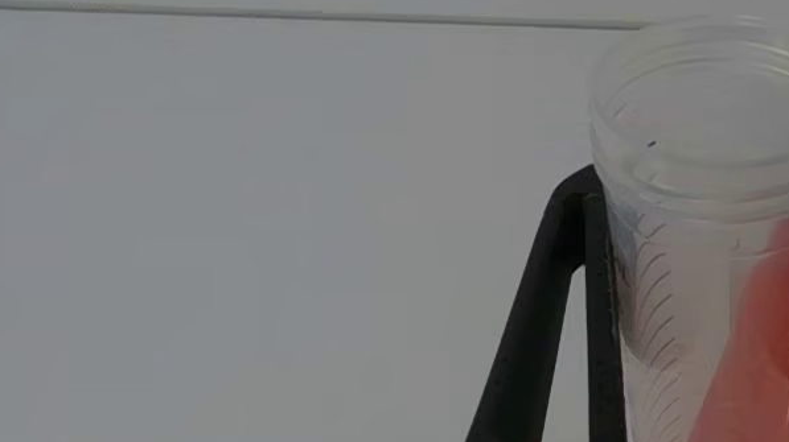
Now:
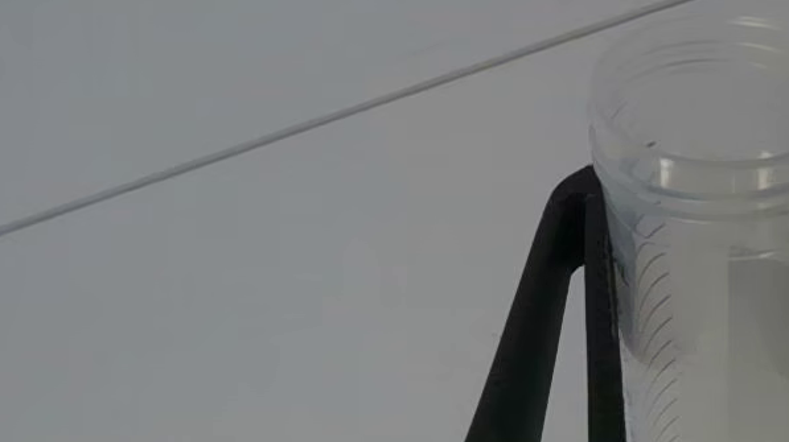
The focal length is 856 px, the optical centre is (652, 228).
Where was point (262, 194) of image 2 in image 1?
[50, 61]
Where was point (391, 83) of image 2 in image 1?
out of view
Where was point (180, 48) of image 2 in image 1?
out of view
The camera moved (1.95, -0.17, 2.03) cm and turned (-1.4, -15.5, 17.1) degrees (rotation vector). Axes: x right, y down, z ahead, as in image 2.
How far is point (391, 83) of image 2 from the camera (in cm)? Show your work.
Match in image 1: out of view, so can't triangulate
Depth ≈ 41.5 cm
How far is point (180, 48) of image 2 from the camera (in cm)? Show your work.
Match in image 1: out of view, so can't triangulate
Depth ≈ 44.3 cm
